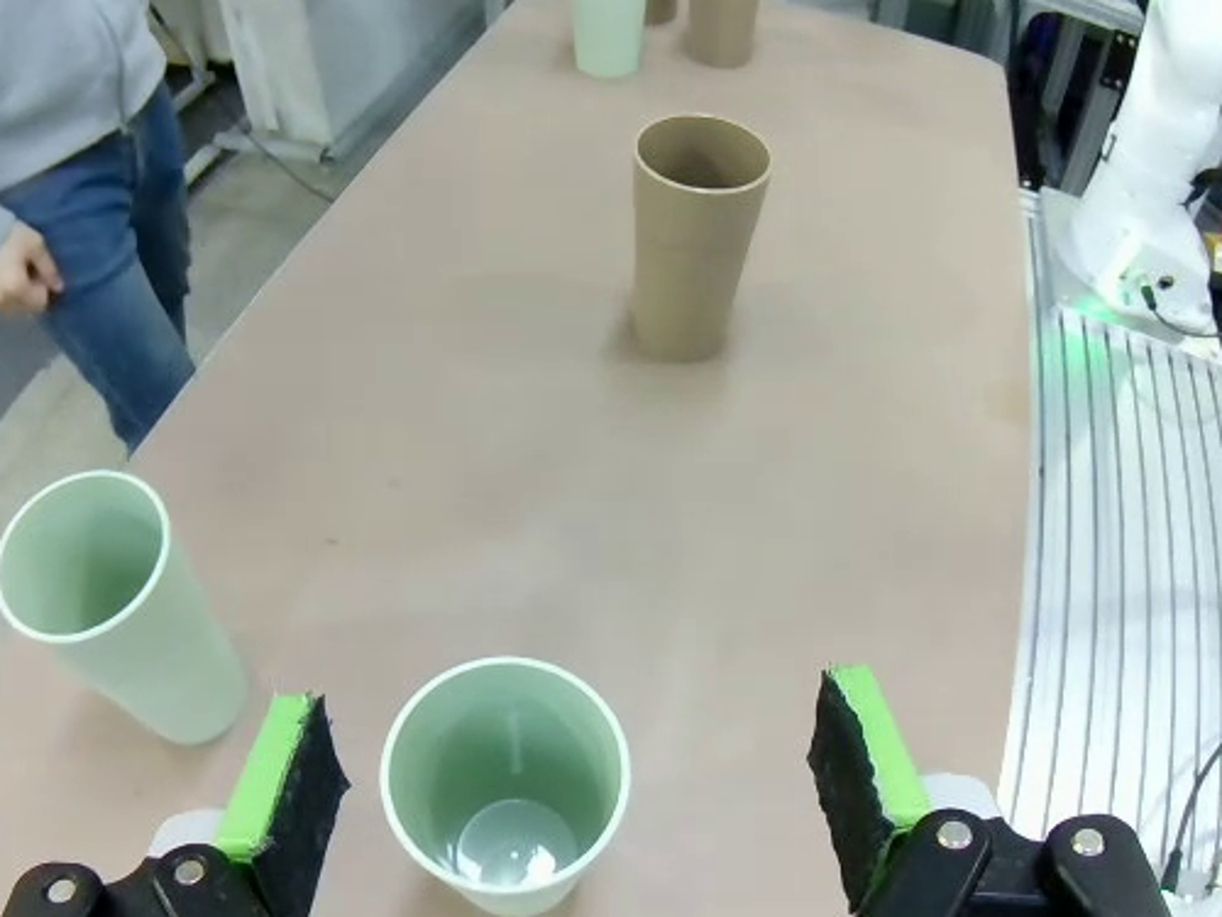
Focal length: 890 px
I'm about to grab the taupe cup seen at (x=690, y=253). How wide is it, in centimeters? About 7.2 cm
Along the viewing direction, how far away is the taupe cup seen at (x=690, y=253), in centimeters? About 52.9 cm
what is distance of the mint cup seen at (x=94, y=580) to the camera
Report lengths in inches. About 16.4 in
